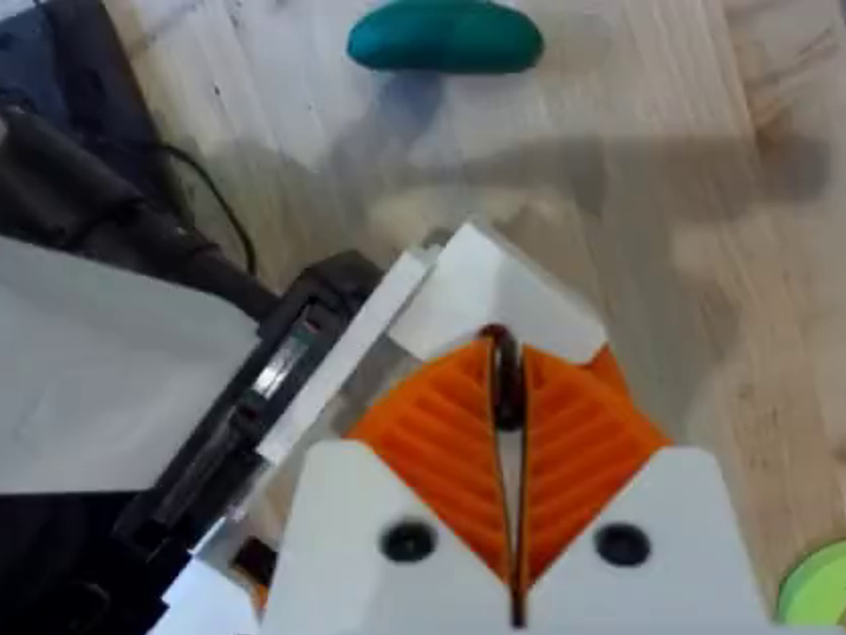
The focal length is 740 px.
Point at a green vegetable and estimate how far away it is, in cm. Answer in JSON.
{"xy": [443, 35], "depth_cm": 33.8}
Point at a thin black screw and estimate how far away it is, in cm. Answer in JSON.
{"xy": [502, 376], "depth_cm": 18.8}
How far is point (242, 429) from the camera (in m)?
0.210
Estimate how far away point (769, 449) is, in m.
0.397
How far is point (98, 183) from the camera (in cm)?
22.0
